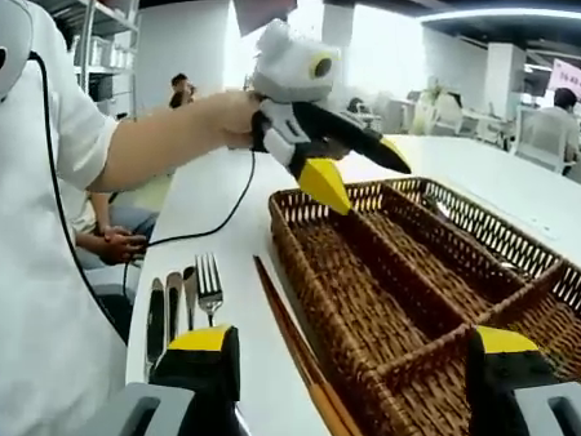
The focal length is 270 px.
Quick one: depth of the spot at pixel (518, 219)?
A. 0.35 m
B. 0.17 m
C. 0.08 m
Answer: A
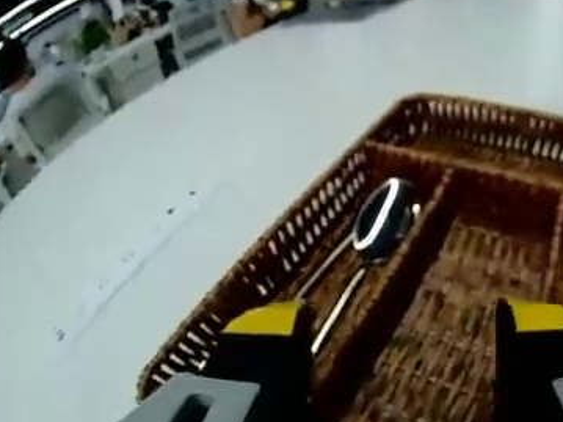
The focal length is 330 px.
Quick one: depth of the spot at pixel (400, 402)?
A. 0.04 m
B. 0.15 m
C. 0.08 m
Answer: B
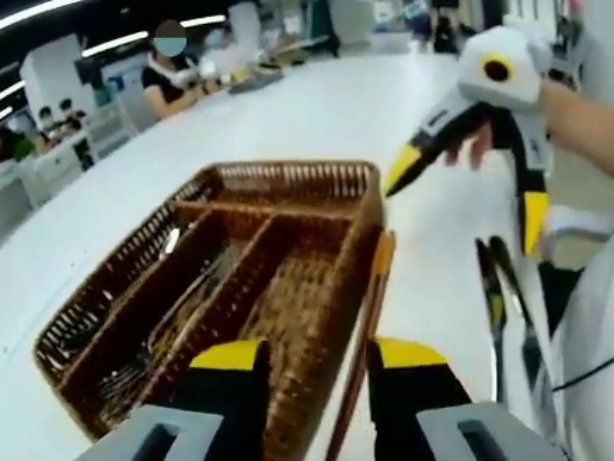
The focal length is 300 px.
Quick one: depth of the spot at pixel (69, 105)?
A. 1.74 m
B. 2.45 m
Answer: B
